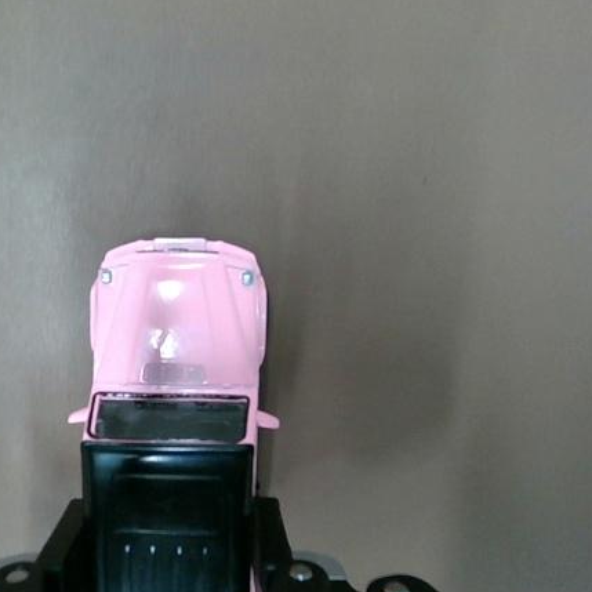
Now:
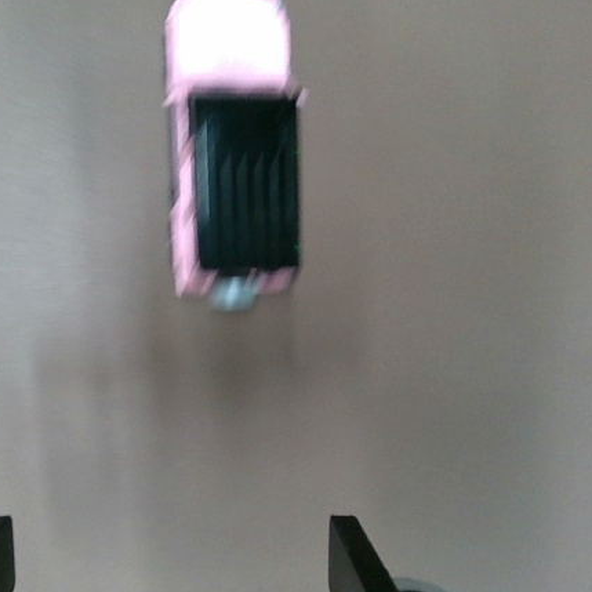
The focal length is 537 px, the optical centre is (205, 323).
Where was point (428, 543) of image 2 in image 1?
out of view
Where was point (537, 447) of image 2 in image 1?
out of view
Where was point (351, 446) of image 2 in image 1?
out of view
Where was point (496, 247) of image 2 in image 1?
out of view
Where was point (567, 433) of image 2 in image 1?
out of view
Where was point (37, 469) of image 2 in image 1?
out of view
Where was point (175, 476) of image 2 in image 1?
out of view
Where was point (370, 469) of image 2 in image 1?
out of view
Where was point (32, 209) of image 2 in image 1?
out of view
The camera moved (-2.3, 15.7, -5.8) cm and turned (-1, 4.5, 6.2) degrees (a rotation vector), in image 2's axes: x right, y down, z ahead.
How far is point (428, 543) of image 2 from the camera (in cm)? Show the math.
Same point in image 1: out of view, so can't triangulate
Depth by eye ≈ 28.1 cm
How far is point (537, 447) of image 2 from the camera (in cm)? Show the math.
Same point in image 1: out of view, so can't triangulate
Depth by eye ≈ 28.4 cm
